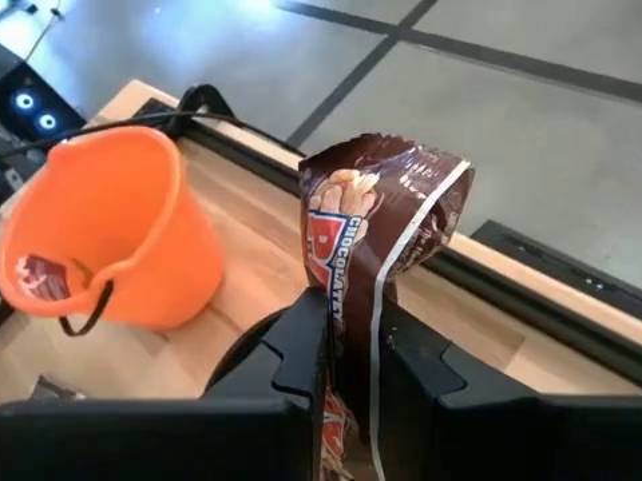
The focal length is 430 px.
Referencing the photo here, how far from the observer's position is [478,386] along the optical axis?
0.061 metres

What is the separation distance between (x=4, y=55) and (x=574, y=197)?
2.191m

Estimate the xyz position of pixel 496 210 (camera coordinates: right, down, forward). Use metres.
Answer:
(0.512, -0.088, 1.277)

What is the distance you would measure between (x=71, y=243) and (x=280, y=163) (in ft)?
0.700

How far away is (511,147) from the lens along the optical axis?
137.0 centimetres

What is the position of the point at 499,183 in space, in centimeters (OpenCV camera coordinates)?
(53.6, -17.1, 131.7)

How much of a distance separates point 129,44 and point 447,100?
78.98 inches

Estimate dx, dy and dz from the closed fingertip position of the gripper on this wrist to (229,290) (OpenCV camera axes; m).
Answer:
(-0.095, 0.030, 0.303)

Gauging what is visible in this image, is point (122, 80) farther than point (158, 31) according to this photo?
No

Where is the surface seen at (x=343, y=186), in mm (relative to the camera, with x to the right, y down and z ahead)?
(5, -13, 102)

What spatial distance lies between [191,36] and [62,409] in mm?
2670

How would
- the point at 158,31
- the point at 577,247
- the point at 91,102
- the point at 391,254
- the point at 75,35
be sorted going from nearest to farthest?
the point at 391,254, the point at 577,247, the point at 91,102, the point at 158,31, the point at 75,35

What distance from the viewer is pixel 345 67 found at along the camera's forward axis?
1804 millimetres

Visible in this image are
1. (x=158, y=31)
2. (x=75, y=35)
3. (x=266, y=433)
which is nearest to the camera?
(x=266, y=433)

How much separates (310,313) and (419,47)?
1856mm

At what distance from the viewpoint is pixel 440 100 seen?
155.3 cm

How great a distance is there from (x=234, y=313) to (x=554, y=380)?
0.853 feet

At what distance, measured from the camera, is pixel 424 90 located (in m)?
1.601

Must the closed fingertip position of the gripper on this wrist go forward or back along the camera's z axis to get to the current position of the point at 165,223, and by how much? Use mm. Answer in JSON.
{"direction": "forward", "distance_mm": 183}

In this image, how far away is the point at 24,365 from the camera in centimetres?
44.3

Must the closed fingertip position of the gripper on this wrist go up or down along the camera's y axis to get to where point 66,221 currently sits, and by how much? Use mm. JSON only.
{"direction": "up", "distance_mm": 35}

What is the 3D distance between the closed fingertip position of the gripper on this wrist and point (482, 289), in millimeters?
250

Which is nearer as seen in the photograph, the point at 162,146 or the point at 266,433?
the point at 266,433

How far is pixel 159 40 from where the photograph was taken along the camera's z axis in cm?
244.7

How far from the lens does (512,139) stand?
4.535 ft

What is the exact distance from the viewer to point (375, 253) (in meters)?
0.091

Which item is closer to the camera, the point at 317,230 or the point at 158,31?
the point at 317,230
